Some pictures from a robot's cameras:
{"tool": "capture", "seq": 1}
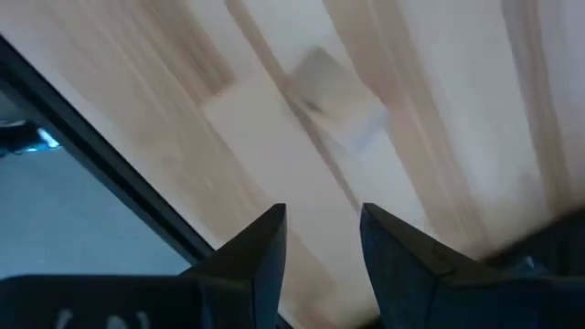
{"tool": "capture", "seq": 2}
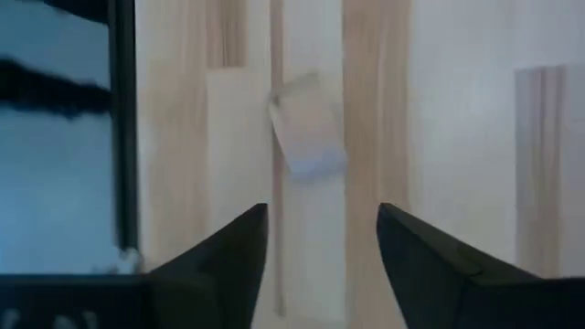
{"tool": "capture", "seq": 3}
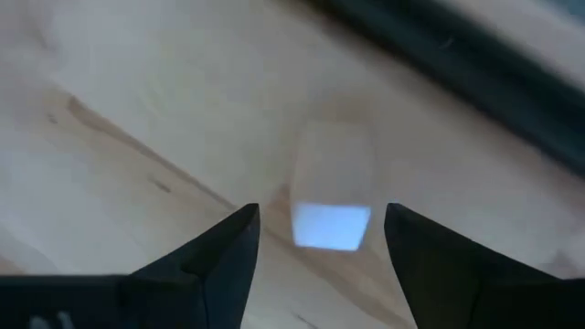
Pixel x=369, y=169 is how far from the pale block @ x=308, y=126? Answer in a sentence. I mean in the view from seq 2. The distance separating the pale block @ x=308, y=126 and pixel x=369, y=169 is roughly 4.5 centimeters.
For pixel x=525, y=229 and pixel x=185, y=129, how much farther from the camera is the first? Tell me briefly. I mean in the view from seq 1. The range offset of pixel x=525, y=229 beyond pixel x=185, y=129 is 8.7 centimeters.
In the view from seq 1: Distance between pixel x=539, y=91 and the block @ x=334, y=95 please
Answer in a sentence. Measured in 3D, the distance from pixel x=539, y=91 to the block @ x=334, y=95 is 14.7 centimeters.
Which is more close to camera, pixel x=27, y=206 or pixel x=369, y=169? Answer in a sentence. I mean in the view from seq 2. Checking pixel x=27, y=206 against pixel x=369, y=169, the one with less depth is pixel x=369, y=169.
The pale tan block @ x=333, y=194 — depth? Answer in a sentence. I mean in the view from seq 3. The range from the camera to the pale tan block @ x=333, y=194 is 13.2 centimeters.
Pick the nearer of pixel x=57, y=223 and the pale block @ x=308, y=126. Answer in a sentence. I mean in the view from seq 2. Comparing pixel x=57, y=223 with the pale block @ x=308, y=126, the nearer to the camera is the pale block @ x=308, y=126.
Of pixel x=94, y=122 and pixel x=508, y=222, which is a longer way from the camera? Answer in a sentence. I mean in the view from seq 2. In terms of distance to the camera, between pixel x=94, y=122 and pixel x=508, y=222 the larger belongs to pixel x=94, y=122.
